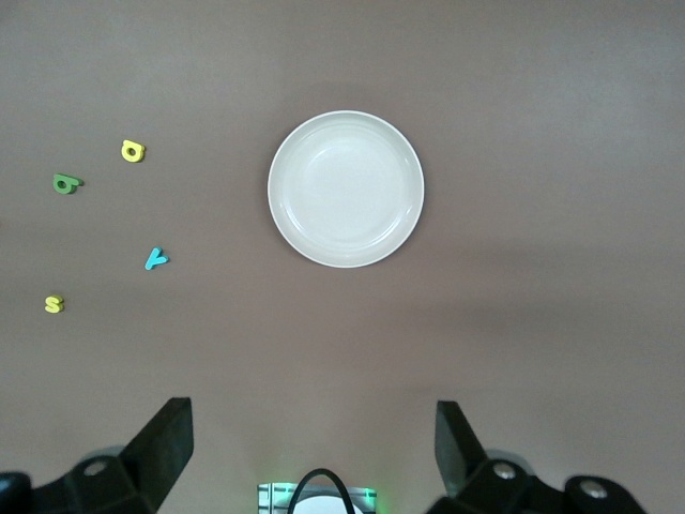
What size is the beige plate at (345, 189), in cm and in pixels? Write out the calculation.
True size ≈ 19.9 cm
Opposite edges: (346, 110), (346, 268)
Size in the image = 268 - 110 = 158 px
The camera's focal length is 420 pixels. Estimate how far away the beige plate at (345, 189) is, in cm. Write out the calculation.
Distance from the camera = focal length · true size / size in the image = 420 · 19.9 / 158 = 52.9 cm
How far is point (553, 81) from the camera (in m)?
0.51
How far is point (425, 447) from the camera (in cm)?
65.1
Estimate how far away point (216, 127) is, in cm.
52.8
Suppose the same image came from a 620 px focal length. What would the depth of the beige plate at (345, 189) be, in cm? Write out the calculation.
Distance from the camera = focal length · true size / size in the image = 620 · 19.9 / 158 = 78.1 cm
